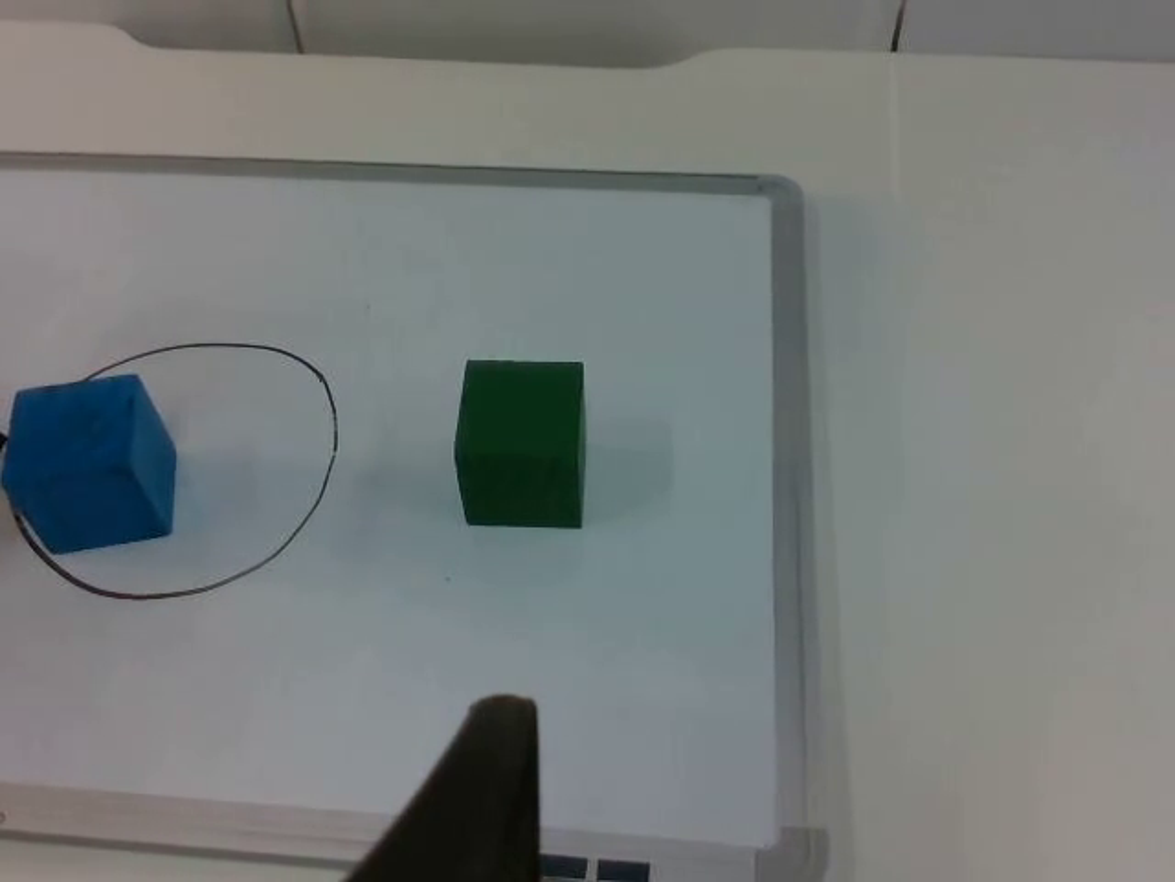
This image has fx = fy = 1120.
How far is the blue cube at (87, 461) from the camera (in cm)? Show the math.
Actual size ~ 6.7 cm
Edges: (76, 382), (99, 546)
Size in pixels = sqrt((99 - 76)**2 + (546 - 382)**2) = 166 px
Depth = focal length * actual size / size in pixels = 1120 * 6.7 / 166 = 45.2 cm
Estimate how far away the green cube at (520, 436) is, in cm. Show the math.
Actual size ~ 6.7 cm
Edges: (518, 525), (522, 363)
Size in pixels = sqrt((522 - 518)**2 + (525 - 363)**2) = 162 px
Depth = focal length * actual size / size in pixels = 1120 * 6.7 / 162 = 46.3 cm
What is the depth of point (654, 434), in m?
0.498
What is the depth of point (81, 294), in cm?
57.5
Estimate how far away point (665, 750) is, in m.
0.402
